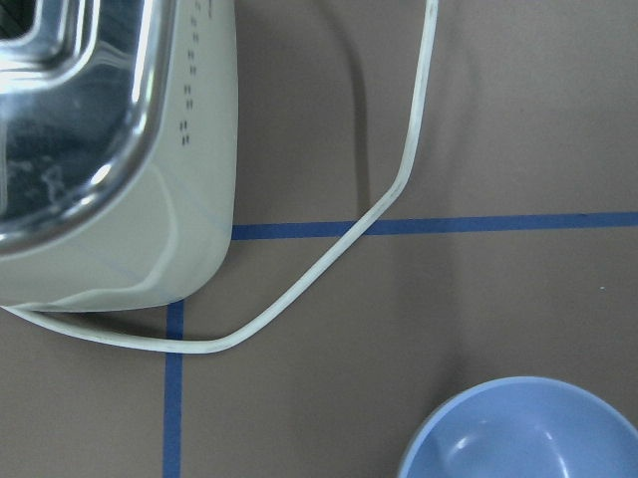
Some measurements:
> Which one is more in the foreground, the surface at 430,396 or the surface at 71,124?
surface at 71,124
> What's the distance from my viewpoint to the surface at 115,293? I need it in millimeters. Digits only.
188
> camera to the surface at 372,16 longer than camera to the surface at 72,22? True or false?
True.
> How far away from the viewer does the surface at 592,300 sit? I need it in millimeters. Digits only.
294
> distance the surface at 380,366 and the surface at 71,124
I need it in millimeters. Digits only.
220
> Judge whether the surface at 380,366 lies more than 220 millimeters away from the camera. True or false?
True.
> Measure the straight-line distance from the surface at 115,293 to the surface at 372,16. I need it in millimeters. Digits only.
265
